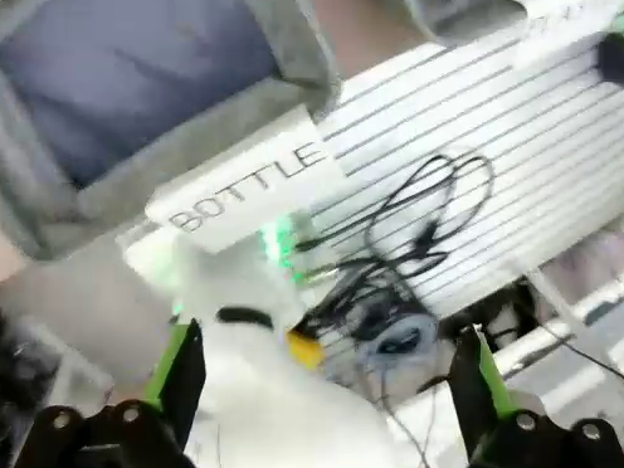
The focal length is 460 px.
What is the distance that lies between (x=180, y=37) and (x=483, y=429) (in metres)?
0.354

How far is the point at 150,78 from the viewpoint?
0.355m

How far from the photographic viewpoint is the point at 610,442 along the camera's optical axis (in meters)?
0.083

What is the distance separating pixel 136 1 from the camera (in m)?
0.318

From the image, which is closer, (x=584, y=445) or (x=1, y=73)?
(x=584, y=445)

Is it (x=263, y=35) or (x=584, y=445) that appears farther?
(x=263, y=35)

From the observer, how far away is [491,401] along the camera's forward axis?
0.107 metres

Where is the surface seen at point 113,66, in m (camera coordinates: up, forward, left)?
(0.141, 0.339, 0.164)

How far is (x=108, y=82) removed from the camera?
34.5cm

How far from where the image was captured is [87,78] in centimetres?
33.6

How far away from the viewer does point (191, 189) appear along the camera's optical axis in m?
0.328

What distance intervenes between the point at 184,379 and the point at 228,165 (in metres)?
0.218

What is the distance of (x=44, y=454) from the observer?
3.12 inches

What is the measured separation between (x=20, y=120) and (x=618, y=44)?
79.3cm

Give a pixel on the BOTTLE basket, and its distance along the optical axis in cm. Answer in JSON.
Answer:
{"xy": [297, 47], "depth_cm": 32.5}

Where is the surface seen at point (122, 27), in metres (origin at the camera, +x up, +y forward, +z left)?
(0.170, 0.324, 0.153)

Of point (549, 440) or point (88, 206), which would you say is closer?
point (549, 440)

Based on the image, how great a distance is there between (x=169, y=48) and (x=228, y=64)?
53 millimetres
